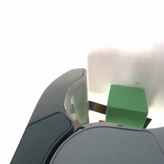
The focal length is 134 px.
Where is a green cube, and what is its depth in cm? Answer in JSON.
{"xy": [126, 106], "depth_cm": 13.4}
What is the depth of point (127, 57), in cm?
14.2
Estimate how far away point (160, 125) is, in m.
0.18
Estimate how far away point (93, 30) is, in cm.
13.6
